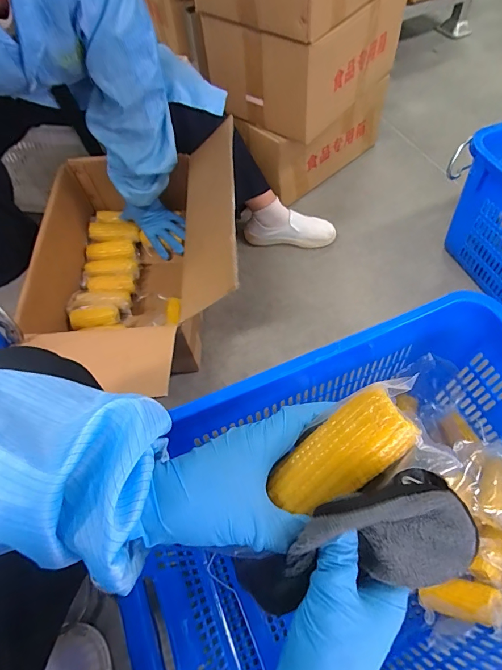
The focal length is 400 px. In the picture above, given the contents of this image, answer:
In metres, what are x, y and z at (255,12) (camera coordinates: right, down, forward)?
(0.013, -0.639, 0.791)

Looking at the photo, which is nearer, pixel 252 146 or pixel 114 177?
pixel 114 177

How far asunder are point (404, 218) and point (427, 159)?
0.304 meters

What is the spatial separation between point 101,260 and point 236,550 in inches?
34.03

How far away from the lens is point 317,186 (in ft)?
3.913

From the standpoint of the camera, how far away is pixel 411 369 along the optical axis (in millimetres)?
705

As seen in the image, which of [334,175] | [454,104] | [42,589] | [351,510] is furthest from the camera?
[454,104]

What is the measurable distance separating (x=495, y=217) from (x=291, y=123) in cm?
51.5

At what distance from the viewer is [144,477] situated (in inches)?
9.38

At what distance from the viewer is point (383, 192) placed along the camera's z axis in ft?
3.873

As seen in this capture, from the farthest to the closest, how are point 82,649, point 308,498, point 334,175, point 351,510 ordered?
point 334,175 → point 82,649 → point 308,498 → point 351,510

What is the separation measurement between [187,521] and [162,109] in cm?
81.0

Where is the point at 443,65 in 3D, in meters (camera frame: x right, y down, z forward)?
(0.815, -1.137, 1.610)

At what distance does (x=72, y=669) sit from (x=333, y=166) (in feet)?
4.174

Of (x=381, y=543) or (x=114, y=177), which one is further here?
(x=114, y=177)

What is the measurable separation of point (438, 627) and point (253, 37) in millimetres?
1131

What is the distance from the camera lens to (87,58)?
71.7 centimetres

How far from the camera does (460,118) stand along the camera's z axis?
1.355 m

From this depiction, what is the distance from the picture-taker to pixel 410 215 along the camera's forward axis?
3.660 feet

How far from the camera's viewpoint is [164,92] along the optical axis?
79.5 cm

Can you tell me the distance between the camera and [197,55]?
1370 millimetres

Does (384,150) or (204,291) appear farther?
(384,150)

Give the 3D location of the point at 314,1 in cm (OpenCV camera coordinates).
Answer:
(11.9, -60.5, 71.6)
